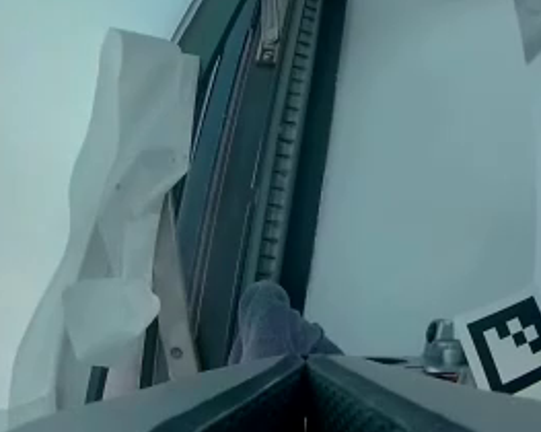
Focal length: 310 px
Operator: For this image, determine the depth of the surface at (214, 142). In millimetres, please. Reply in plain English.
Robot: It's 306 mm away.
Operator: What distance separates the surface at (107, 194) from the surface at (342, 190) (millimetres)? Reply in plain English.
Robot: Around 223 mm.
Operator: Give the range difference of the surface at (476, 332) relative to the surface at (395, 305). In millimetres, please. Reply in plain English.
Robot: My estimate is -136 mm.
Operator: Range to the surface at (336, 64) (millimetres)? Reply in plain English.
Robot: Around 330 mm.
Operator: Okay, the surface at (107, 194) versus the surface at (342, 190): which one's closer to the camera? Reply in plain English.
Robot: The surface at (107, 194) is nearer.
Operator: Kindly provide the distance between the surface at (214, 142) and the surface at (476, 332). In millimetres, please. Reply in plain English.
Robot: I get 274 mm.
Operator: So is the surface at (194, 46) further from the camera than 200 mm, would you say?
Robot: Yes
